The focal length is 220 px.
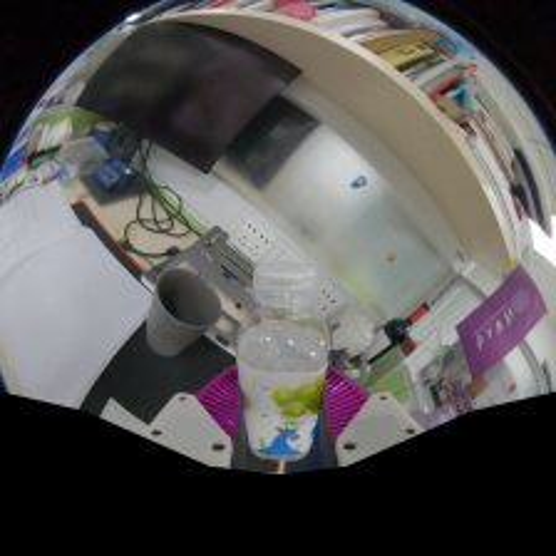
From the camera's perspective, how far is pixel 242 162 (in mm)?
463

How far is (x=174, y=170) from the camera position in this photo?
0.456m

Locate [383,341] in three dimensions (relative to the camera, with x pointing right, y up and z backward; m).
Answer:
(0.266, -0.165, -0.493)

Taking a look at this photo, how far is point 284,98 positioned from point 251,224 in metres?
0.325

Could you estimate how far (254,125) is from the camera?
0.416 meters

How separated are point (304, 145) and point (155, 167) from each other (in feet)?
1.287

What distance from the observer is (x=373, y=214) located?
1.540ft

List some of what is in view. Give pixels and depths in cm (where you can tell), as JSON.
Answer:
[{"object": "grey cup", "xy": [187, 311], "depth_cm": 28.6}, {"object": "white table", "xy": [53, 299]}, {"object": "clear plastic water bottle", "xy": [286, 373]}, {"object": "white power strip", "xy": [254, 239], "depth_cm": 49.8}, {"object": "dark monitor", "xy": [187, 88]}, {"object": "curved shelf", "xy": [381, 73]}]

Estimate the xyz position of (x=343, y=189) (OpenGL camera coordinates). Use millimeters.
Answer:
(149, 201, -459)

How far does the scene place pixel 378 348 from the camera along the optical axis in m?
0.498

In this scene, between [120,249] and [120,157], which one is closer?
[120,249]

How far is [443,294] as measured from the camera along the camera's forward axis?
1.559ft

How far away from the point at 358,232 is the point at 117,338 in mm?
525

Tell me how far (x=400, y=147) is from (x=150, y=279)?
0.530 meters

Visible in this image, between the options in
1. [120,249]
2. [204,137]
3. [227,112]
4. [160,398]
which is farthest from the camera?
[204,137]

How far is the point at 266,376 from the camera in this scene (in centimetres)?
9.9

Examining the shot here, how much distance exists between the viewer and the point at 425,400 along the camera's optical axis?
1.036 feet

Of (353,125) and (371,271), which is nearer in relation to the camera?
(353,125)
